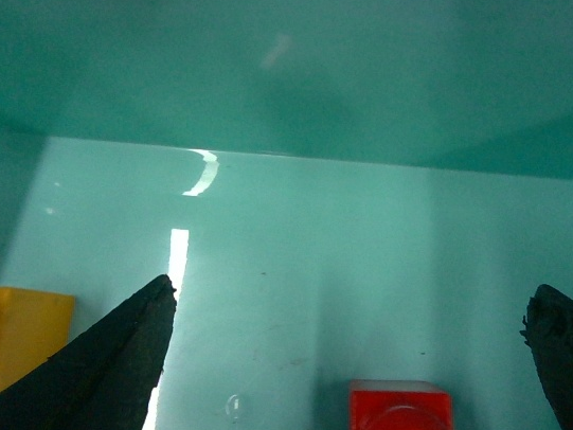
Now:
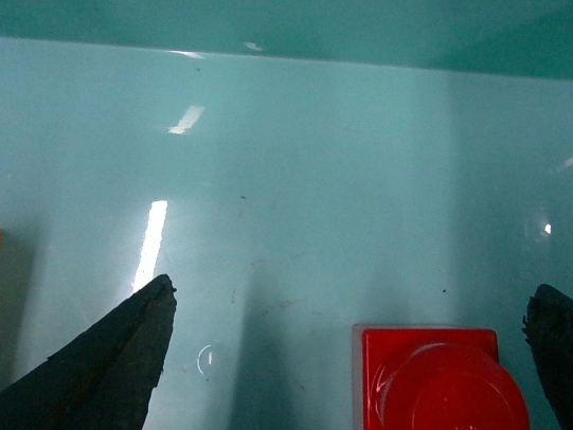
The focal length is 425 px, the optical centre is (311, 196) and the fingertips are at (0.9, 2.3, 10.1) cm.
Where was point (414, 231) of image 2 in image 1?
[400, 302]
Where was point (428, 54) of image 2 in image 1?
[421, 155]
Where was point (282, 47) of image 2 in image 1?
[296, 150]
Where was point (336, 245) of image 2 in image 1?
[337, 313]
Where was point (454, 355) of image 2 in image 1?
[414, 416]
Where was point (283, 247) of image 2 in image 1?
[294, 315]
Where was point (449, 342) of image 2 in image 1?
[412, 404]
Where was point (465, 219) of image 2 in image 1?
[442, 292]
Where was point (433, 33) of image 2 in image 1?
[429, 138]
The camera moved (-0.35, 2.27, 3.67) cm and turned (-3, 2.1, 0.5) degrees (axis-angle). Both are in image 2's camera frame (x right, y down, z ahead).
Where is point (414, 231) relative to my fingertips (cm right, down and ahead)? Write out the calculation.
Match in image 1: (400, 302)
Lens distortion: small
Without the rotation = (400, 302) rotated by (3, -2.1, -0.5) degrees = (384, 277)
Parallax in y = 277 - 231 = 46 px
Pixels from centre = 277 - 196 = 81 px
Depth = (focal length * move down - pixels from centre * move ahead) / parallax = (425 * 2.27 - 81 * 3.67) / 46 = (964.75 - 297.27) / 46 = 667.48 / 46 = 14.5 cm
Right of the camera = (x - centre x) * depth / focal length = (414 - 311) * 14.5 / 425 = 3.5 cm
Down from the camera = (y - centre y) * depth / focal length = (231 - 196) * 14.5 / 425 = 1.2 cm
From the fingertips = (right, down, depth) - fingertips = (3.5, 1.2, 14.5) - (0.9, 2.3, 10.1) = (2.6, -1.1, 4.4) cm
If I closed now, would that point be between the fingertips? no
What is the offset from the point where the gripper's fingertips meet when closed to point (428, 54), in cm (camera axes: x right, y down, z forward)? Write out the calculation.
Match in image 1: (421, 155)
Lens distortion: small
Without the rotation = (421, 155) rotated by (3, -2.1, -0.5) degrees = (405, 132)
Parallax in y = 132 - 54 = 78 px
Pixels from centre = 132 - 196 = -64 px
Depth = (focal length * move down - pixels from centre * move ahead) / parallax = (425 * 2.27 - (-64) * 3.67) / 78 = (964.75 - (-234.88)) / 78 = 1199.63 / 78 = 15.4 cm
Right of the camera = (x - centre x) * depth / focal length = (428 - 311) * 15.4 / 425 = 4.2 cm
Down from the camera = (y - centre y) * depth / focal length = (54 - 196) * 15.4 / 425 = -5.1 cm
From the fingertips = (right, down, depth) - fingertips = (4.2, -5.1, 15.4) - (0.9, 2.3, 10.1) = (3.3, -7.4, 5.3) cm
If I closed now, would that point be between the fingertips? no
